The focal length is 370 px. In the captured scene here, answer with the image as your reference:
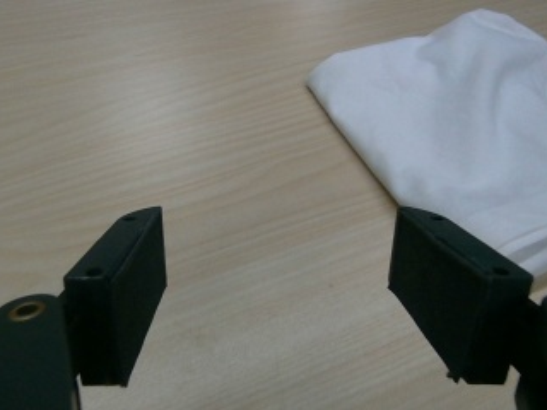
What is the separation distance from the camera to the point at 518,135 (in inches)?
9.48

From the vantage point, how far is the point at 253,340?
16.2 cm

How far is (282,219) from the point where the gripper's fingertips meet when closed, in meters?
0.091

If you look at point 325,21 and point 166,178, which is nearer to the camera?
point 166,178

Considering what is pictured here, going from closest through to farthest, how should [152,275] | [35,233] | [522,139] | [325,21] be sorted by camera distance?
1. [152,275]
2. [35,233]
3. [522,139]
4. [325,21]

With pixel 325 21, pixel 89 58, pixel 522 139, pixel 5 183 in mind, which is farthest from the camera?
pixel 325 21

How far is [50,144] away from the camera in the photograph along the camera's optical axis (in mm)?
234

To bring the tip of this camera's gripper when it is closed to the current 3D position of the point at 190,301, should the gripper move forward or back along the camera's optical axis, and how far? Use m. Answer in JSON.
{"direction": "forward", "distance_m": 0.058}

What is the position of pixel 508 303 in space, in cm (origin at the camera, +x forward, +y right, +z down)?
(7.1, 4.3, 1.8)

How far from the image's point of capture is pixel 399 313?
0.174 m

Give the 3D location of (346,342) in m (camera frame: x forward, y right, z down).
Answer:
(0.165, 0.032, 0.060)

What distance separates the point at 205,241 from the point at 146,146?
0.283 ft

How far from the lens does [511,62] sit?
263 mm

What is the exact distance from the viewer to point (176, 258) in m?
0.186

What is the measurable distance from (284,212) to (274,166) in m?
0.036

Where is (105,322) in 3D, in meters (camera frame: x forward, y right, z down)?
(0.067, -0.032, 0.022)

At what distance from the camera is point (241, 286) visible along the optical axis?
178mm

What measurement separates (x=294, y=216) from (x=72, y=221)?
12.2 cm

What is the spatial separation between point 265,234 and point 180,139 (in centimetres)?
9.3

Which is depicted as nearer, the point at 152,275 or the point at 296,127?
the point at 152,275

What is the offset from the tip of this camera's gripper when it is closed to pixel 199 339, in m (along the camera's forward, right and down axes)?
(0.047, -0.035, 0.052)

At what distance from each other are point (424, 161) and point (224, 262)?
0.138 m

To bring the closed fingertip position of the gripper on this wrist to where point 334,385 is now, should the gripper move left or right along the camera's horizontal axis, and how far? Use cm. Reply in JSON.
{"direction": "right", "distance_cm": 2.3}

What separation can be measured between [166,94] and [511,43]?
24.9 cm

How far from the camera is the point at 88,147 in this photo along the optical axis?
0.234m

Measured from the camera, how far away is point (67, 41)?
1.035 feet

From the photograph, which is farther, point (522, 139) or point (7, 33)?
point (7, 33)
